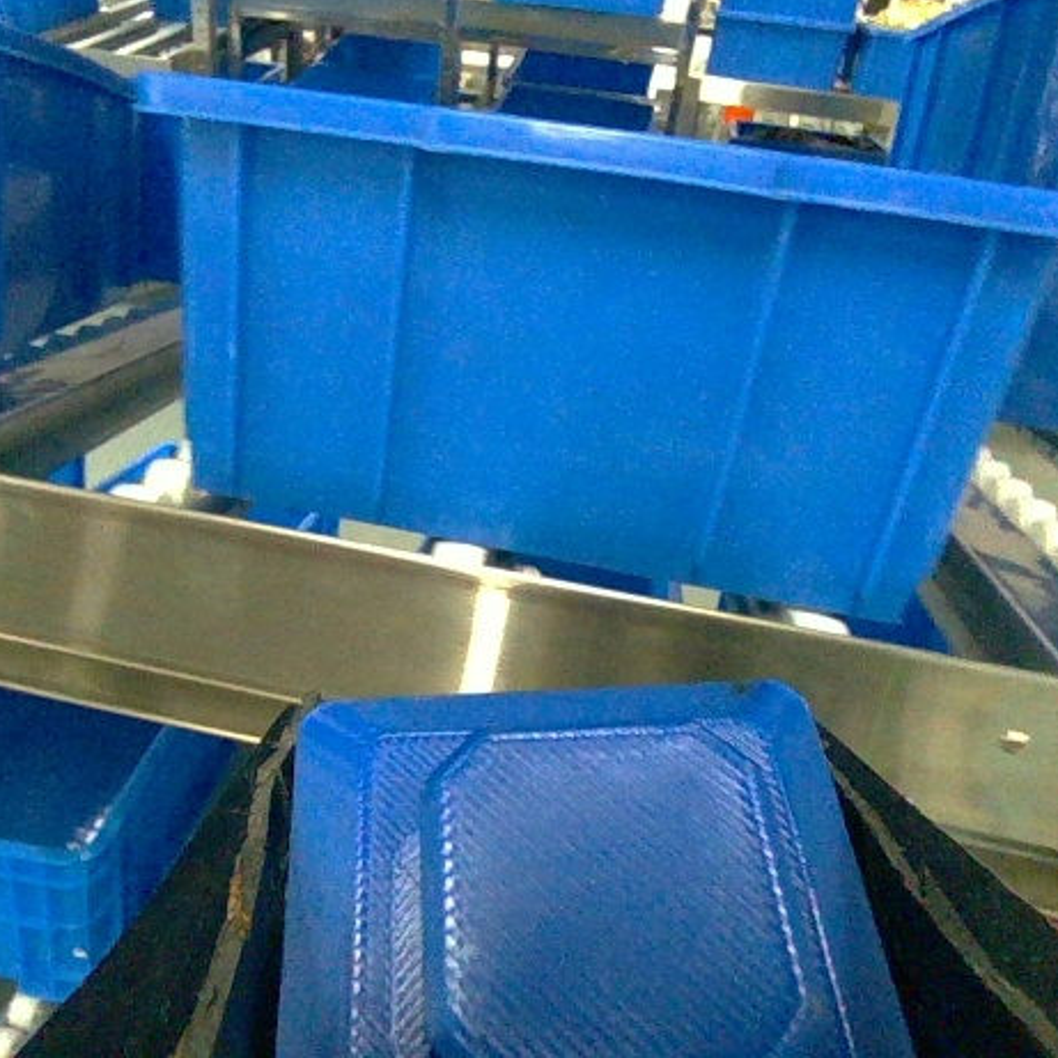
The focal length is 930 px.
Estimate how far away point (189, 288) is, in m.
0.36
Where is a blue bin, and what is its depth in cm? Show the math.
Position in the image: (597, 873)
Opposite edges: (290, 870), (857, 870)
Size in pixels = 857 - 290 = 567 px
Physical size: about 4.5 cm
Depth = focal length * physical size / size in pixels = 930 * 4.5 / 567 = 7.4 cm
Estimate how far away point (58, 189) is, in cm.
56.1
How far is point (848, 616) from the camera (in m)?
0.38
